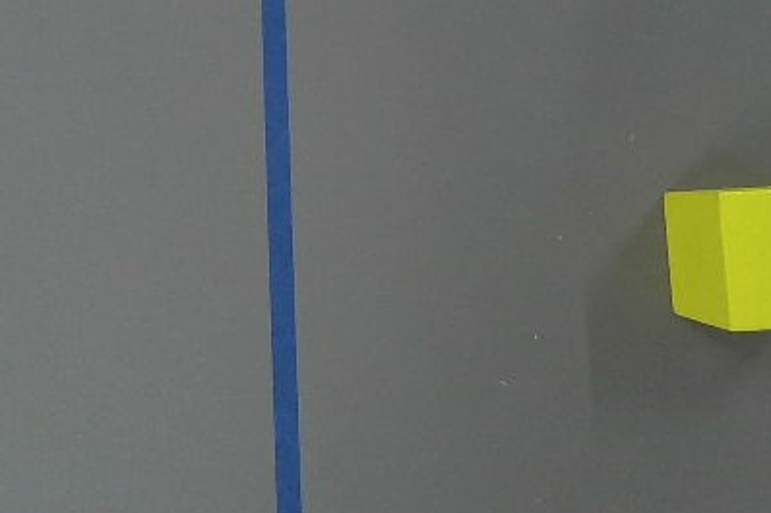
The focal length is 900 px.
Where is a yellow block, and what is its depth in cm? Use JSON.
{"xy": [768, 258], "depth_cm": 32.1}
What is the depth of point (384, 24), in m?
0.376
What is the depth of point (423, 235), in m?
0.370
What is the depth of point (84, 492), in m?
0.362
